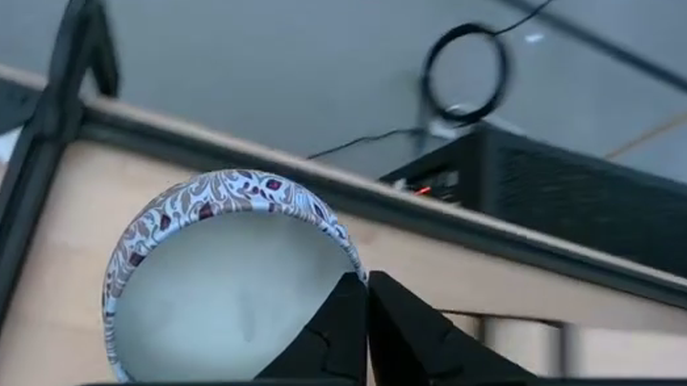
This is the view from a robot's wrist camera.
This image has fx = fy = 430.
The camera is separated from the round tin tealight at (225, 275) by 10.7 cm.
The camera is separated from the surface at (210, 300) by 10.7 cm.
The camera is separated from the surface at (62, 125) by 23.8 cm.
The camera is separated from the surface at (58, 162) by 25.3 cm.
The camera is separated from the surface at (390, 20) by 133.2 cm.
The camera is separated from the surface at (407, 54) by 132.7 cm.
